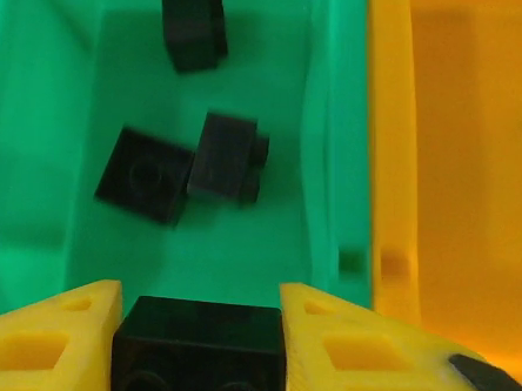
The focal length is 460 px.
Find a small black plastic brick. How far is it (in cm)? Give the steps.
Position in the image: (183, 355)
Edge pixels: (113, 352), (283, 352)
Size in the image = 283 - 113 = 170 px
Real size ≈ 2.7 cm
Depth = focal length · real size / size in the image = 460 · 2.7 / 170 = 7.3 cm
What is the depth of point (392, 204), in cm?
11.2
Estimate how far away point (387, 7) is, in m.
0.126
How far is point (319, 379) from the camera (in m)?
0.058
